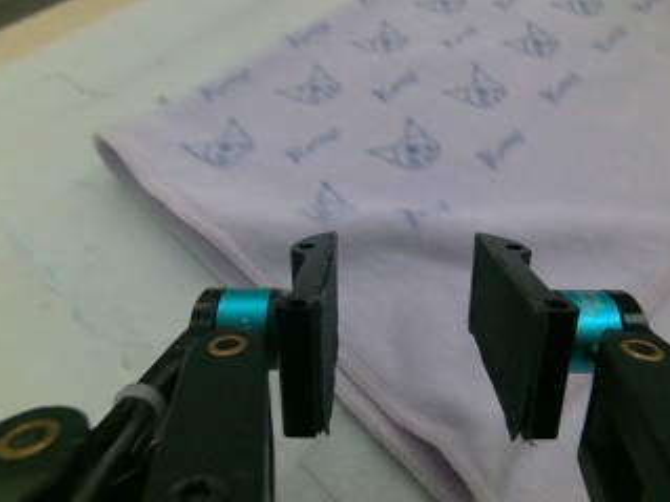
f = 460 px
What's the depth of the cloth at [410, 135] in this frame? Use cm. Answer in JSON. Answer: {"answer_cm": 21}
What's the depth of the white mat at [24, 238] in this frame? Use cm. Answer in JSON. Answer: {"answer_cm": 19}
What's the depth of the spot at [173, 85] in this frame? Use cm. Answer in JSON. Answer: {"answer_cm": 24}
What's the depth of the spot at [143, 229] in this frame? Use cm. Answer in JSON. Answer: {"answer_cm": 19}
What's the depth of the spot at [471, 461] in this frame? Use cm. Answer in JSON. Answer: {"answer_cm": 13}
